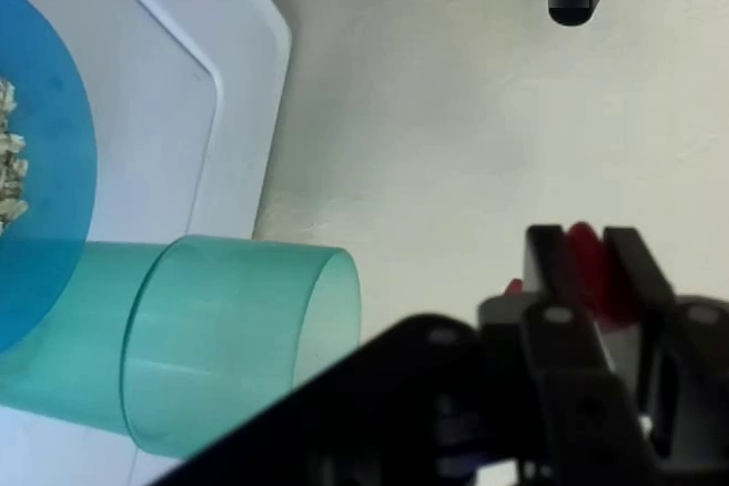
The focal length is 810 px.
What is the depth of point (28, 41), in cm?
27.8
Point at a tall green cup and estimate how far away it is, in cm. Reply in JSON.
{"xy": [200, 323], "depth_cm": 26.9}
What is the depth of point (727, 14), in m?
0.635
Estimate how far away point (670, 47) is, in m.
0.634
